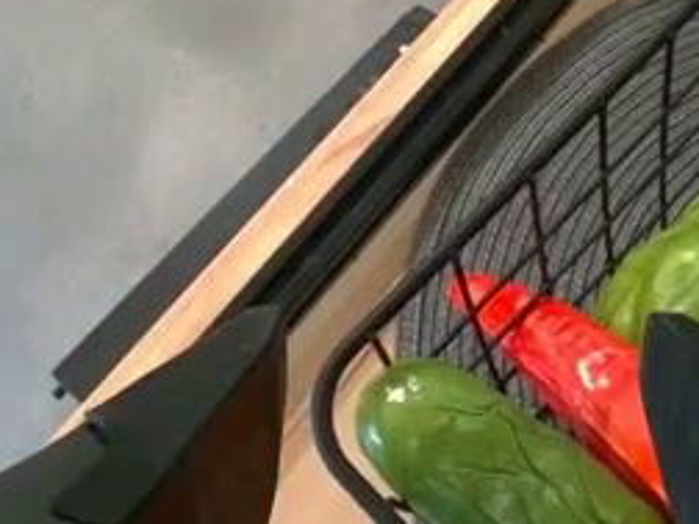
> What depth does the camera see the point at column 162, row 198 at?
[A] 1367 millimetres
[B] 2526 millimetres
A
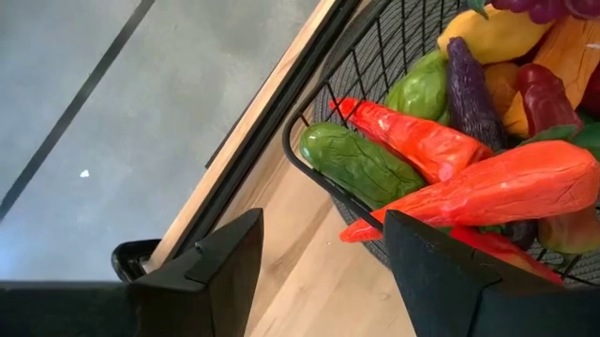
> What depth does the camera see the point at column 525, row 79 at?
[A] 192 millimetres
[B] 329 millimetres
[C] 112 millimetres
A
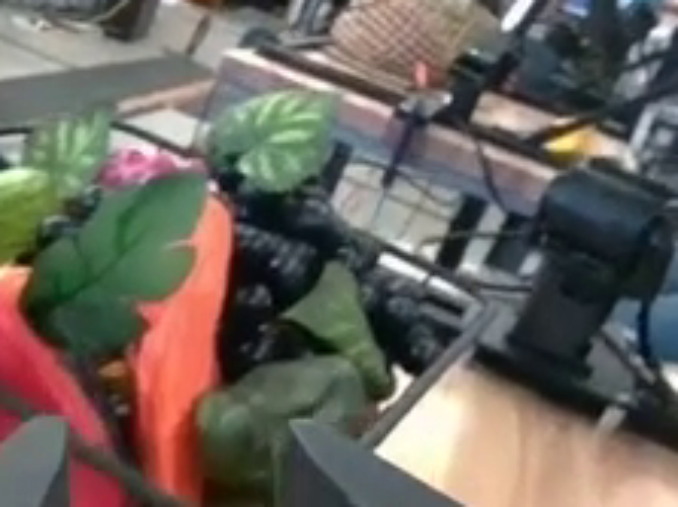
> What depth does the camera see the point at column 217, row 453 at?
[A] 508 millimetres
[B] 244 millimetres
B
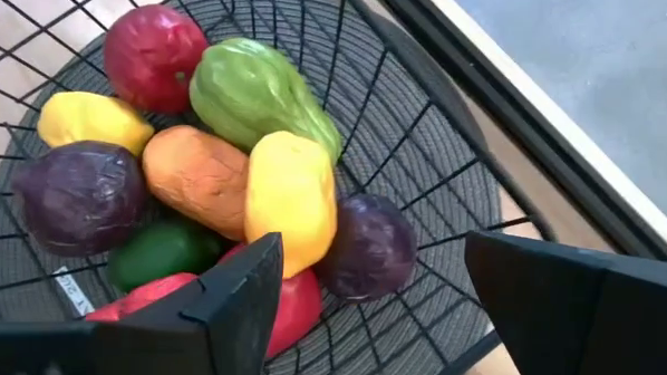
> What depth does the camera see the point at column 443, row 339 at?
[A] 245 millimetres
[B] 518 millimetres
A
